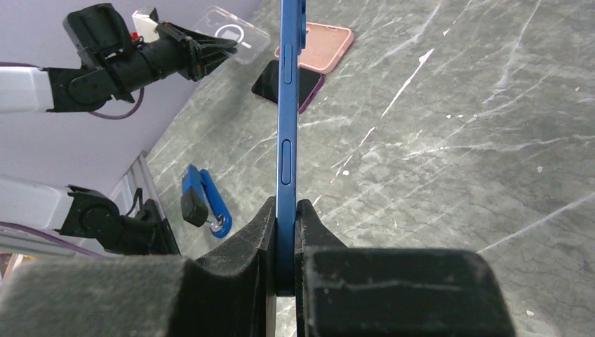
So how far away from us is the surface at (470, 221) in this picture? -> 0.252 m
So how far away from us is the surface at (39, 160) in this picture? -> 0.637 m
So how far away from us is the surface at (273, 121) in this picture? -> 0.479 m
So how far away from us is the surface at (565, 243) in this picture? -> 0.210 m
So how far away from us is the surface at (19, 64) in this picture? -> 0.540 m
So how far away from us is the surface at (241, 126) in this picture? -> 0.526 m
